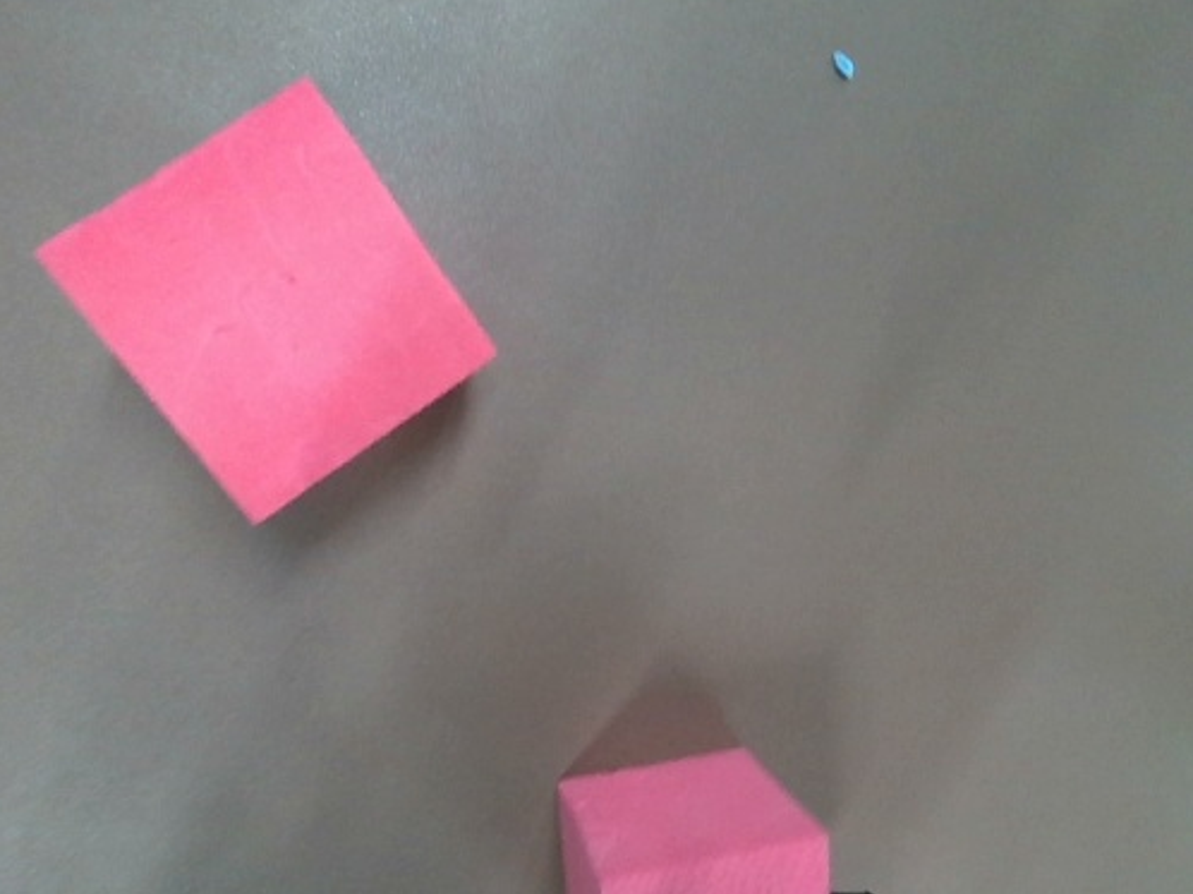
### Would you mind estimating how wide the pink block @ <257, 281> is in millimetres?
59

### Need depth of the pink block @ <257, 281> from the camera. (Unit: millimetres)
175

